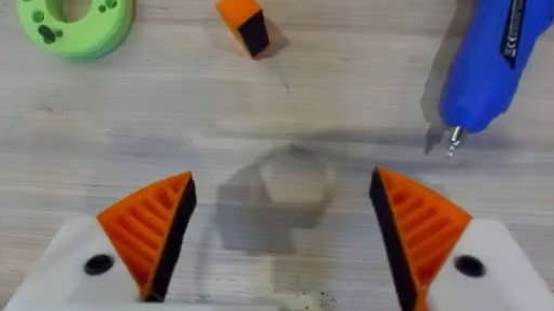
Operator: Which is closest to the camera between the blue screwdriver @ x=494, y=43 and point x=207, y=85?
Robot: the blue screwdriver @ x=494, y=43
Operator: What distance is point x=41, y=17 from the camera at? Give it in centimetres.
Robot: 32.0 centimetres
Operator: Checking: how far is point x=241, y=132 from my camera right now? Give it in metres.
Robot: 0.326 metres
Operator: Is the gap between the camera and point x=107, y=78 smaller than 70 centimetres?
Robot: yep
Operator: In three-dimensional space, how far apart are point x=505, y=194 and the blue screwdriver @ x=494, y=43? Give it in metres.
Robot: 0.121 metres
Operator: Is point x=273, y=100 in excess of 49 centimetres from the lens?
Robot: nope
